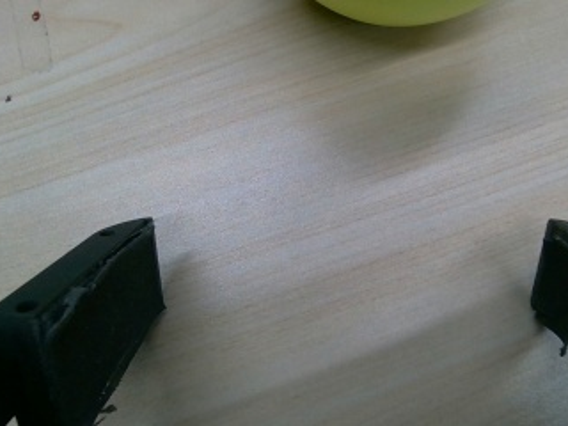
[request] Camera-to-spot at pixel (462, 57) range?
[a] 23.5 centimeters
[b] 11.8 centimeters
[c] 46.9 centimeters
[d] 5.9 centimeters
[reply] [b] 11.8 centimeters
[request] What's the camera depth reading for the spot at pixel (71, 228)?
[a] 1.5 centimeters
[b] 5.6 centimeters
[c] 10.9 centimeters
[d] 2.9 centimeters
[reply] [c] 10.9 centimeters
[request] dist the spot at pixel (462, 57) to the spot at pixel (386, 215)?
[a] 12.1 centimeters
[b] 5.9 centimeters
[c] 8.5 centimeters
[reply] [b] 5.9 centimeters
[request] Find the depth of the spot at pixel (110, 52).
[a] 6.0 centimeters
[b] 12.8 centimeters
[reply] [b] 12.8 centimeters
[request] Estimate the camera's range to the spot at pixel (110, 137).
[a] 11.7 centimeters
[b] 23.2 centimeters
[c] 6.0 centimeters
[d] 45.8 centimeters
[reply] [a] 11.7 centimeters
